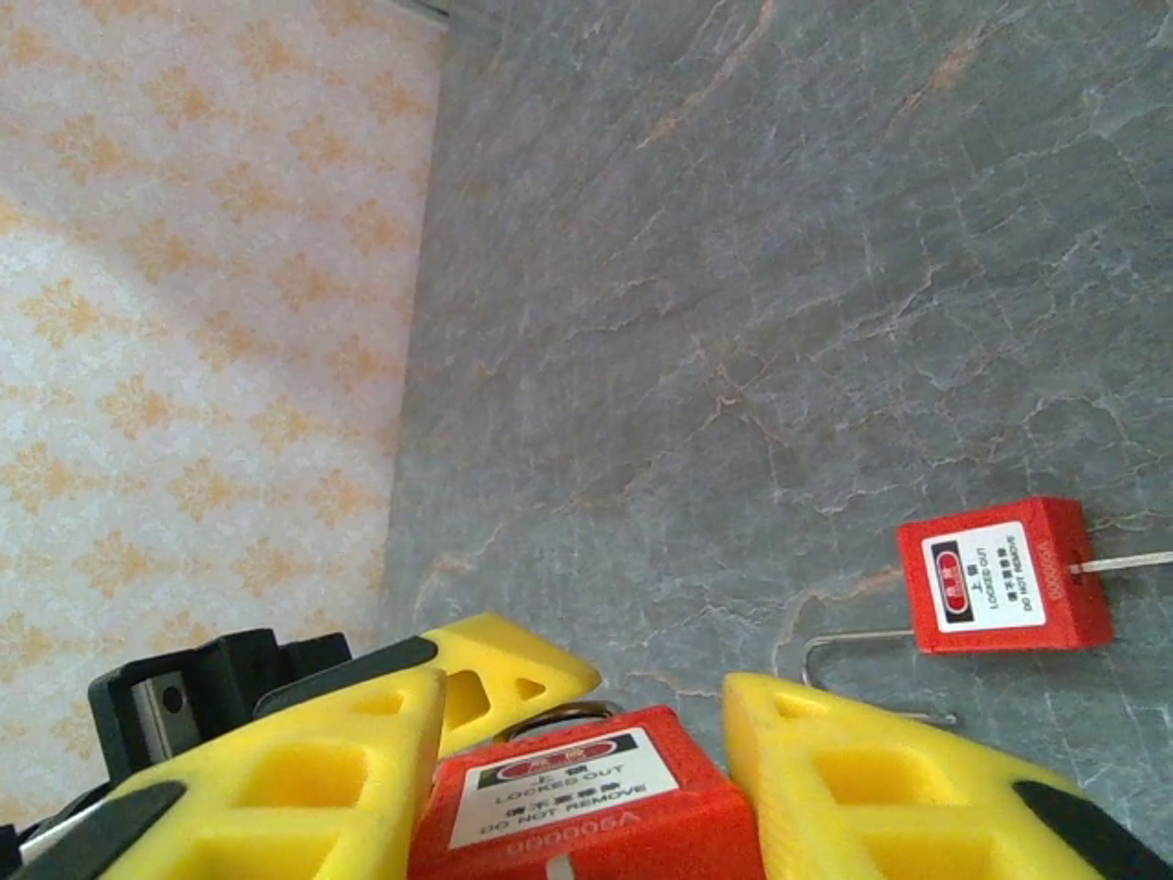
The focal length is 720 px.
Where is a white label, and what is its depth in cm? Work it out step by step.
Position in the image: (572, 780)
Endpoints: (459, 809), (660, 759)
Size in pixels = sqrt((660 - 459)**2 + (809 - 759)**2) = 207 px
Physical size ~ 2.5 cm
Distance = focal length * physical size / size in pixels = 720 * 2.5 / 207 = 8.7 cm
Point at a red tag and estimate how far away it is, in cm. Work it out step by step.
Position in the image: (992, 582)
Endpoints: (910, 600), (1071, 570)
Size in pixels = sqrt((1071 - 910)**2 + (600 - 570)**2) = 164 px
Physical size ~ 4.4 cm
Distance = focal length * physical size / size in pixels = 720 * 4.4 / 164 = 19.3 cm
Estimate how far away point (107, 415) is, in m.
0.621
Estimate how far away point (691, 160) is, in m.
0.358
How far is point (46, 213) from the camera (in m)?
0.595
